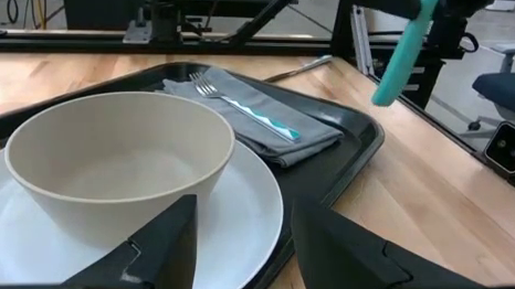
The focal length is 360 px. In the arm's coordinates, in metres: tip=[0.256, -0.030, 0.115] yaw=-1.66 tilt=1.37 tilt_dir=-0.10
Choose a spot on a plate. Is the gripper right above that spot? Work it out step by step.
Plate: at (232, 211)
Going straight down, the gripper lands: below the image
Offset right in the image ≈ 0.013 m
Offset up in the image ≈ 0.146 m
Image right, in the arm's axes = (cos(yaw), sin(yaw)) = (cos(-1.66), sin(-1.66)) = (-0.089, -0.996)
Image up, in the arm's axes = (-sin(yaw), cos(yaw)) = (0.996, -0.089)
Move = offset right × image right + offset up × image up = 0.013 × (-0.089, -0.996) + 0.146 × (0.996, -0.089) = (0.144, -0.026) m
Target = tip + move = (0.256, -0.030) + (0.144, -0.026) = (0.400, -0.056) m
Length of the move = √(0.144² + (-0.026)²) = 0.146 m
Lined up (within 0.02 m)? 0.146 ≥ 0.02, so no
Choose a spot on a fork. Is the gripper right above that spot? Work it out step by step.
Fork: at (247, 108)
Going straight down, the gripper lands: below the image
Offset right in the image ≈ 0.041 m
Offset up in the image ≈ 0.345 m
Image right, in the arm's axes = (cos(yaw), sin(yaw)) = (cos(-1.66), sin(-1.66)) = (-0.089, -0.996)
Image up, in the arm's axes = (-sin(yaw), cos(yaw)) = (0.996, -0.089)
Move = offset right × image right + offset up × image up = 0.041 × (-0.089, -0.996) + 0.345 × (0.996, -0.089) = (0.340, -0.072) m
Target = tip + move = (0.256, -0.030) + (0.340, -0.072) = (0.596, -0.102) m
Length of the move = √(0.340² + (-0.072)²) = 0.348 m
Lined up (within 0.02 m)? 0.348 ≥ 0.02, so no
